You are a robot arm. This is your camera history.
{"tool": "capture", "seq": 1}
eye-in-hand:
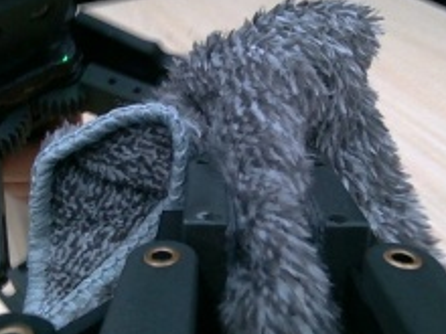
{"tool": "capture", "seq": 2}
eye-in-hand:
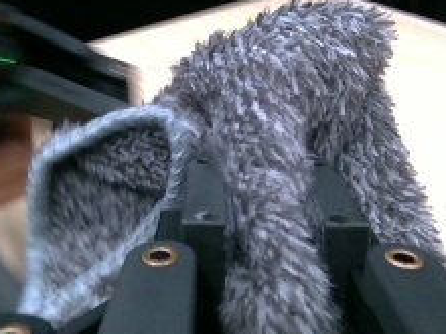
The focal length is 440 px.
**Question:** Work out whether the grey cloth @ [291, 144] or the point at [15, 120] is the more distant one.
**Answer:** The point at [15, 120] is further.

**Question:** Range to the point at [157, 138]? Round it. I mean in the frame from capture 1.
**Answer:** 10 cm, roughly.

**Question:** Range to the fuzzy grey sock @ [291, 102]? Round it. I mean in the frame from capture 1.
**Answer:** The camera is 9 cm from the fuzzy grey sock @ [291, 102].

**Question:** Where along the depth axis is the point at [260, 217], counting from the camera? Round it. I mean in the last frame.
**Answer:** Close to 8 cm.

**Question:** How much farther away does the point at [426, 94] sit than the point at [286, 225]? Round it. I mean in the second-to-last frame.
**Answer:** 32 cm.

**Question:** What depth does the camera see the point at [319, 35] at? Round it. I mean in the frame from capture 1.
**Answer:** Estimated at 10 cm.

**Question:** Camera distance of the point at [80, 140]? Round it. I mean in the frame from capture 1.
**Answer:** 10 cm.

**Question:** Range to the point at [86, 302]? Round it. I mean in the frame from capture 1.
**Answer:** Somewhere near 9 cm.

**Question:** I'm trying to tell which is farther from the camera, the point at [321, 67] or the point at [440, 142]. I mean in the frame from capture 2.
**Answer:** The point at [440, 142] is further.

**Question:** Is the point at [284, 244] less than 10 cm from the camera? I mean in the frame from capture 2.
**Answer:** Yes

